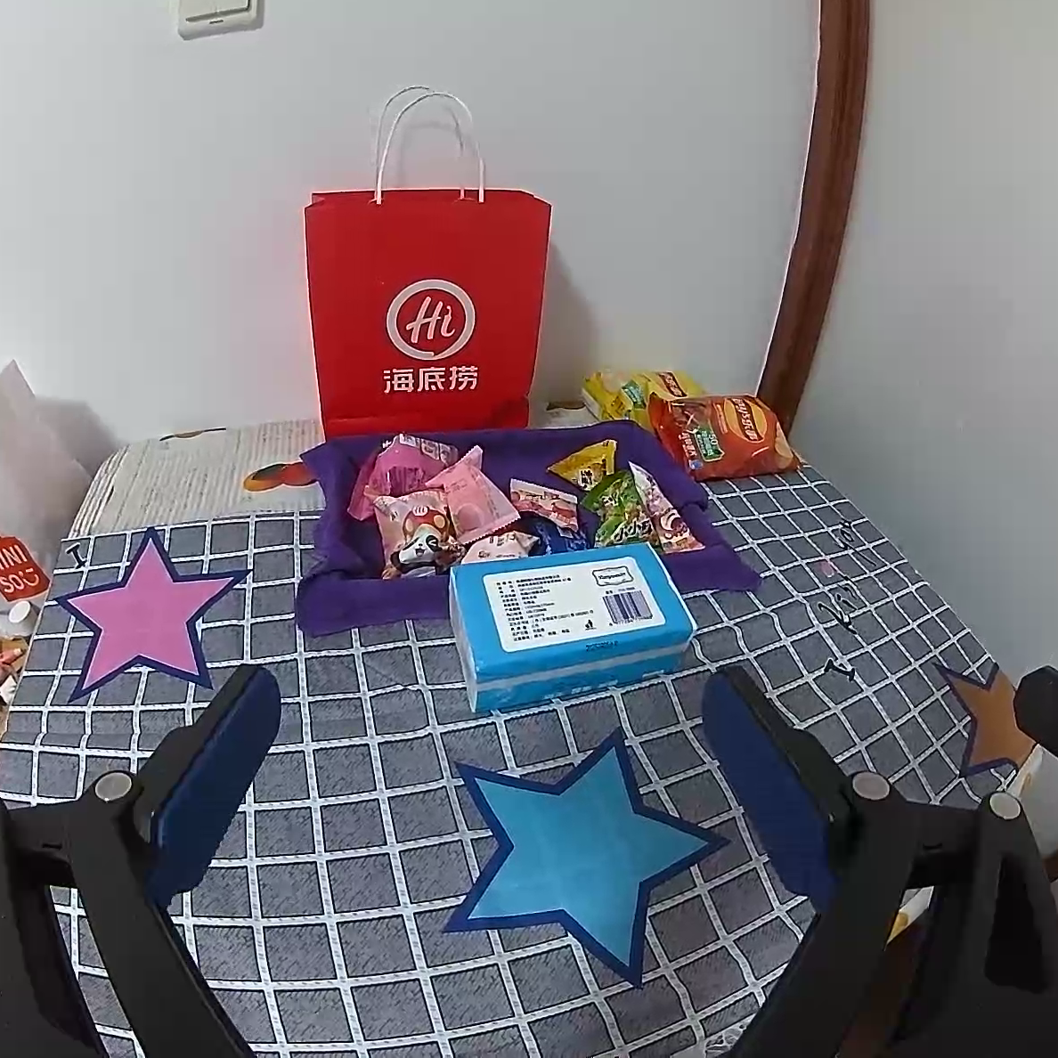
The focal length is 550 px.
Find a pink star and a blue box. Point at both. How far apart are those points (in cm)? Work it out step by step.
Pink star: pixel (142, 617), depth ~ 38.2 cm
Blue box: pixel (601, 617), depth ~ 35.2 cm
Gap across the image ~ 36.1 cm
Depth gap = 38.2 - 35.2 = 3.0 cm
Total distance = sqrt(gap across the image**2 + depth gap**2) = sqrt(36.1**2 + 3.0**2) = 36.2 cm
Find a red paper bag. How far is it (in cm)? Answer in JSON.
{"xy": [423, 284], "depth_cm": 46.8}
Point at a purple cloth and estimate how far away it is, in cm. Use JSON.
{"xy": [345, 593], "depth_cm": 38.7}
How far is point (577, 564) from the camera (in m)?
0.387
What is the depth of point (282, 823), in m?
0.274
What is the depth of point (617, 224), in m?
0.597
